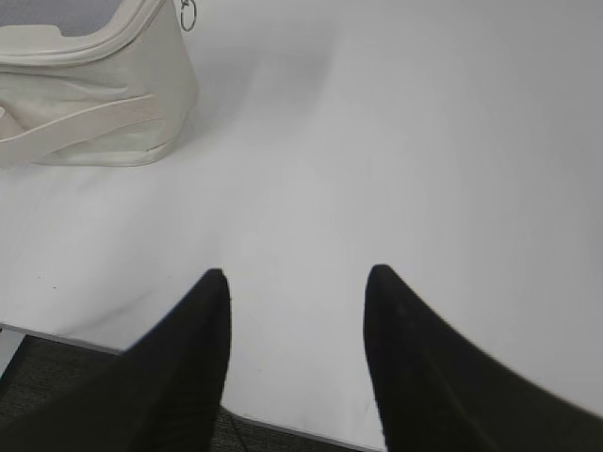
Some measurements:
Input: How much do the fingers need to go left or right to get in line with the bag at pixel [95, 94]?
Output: The side offset from the fingertips to the bag at pixel [95, 94] works out to 16.4 centimeters left.
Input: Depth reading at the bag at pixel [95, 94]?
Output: From the viewpoint of this photo, the bag at pixel [95, 94] is 38.9 centimeters away.
